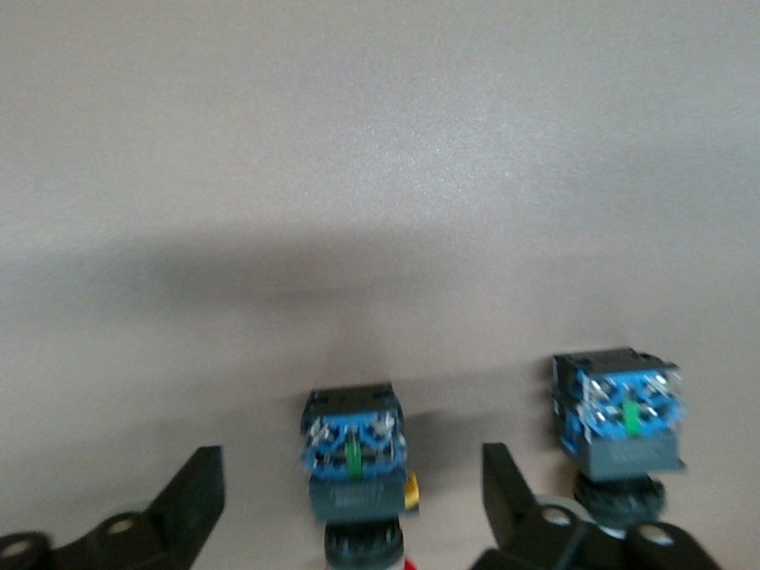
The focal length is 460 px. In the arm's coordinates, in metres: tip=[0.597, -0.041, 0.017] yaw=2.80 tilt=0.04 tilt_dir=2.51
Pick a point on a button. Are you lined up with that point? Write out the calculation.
Button: at (355, 469)
Going straight down, the gripper lands at: (352, 454)
Gap right in the picture ≈ 0.001 m
Gap up in the picture ≈ -0.002 m
Picture right, in the arm's axes = (cos(yaw), sin(yaw)) = (cos(2.80), sin(2.80)) = (-0.942, 0.335)
Picture up, in the arm's axes = (-sin(yaw), cos(yaw)) = (-0.335, -0.942)
Move = gap right × picture right + gap up × picture up = 0.001 × (-0.942, 0.335) + (-0.002) × (-0.335, -0.942) = (0.000, 0.002) m
New position = tip + move = (0.597, -0.041) + (0.000, 0.002) = (0.597, -0.039) m
Length of the move = √(0.000² + 0.002²) = 0.002 m
Lined up (within 0.02 m)? 0.002 < 0.02, so yes
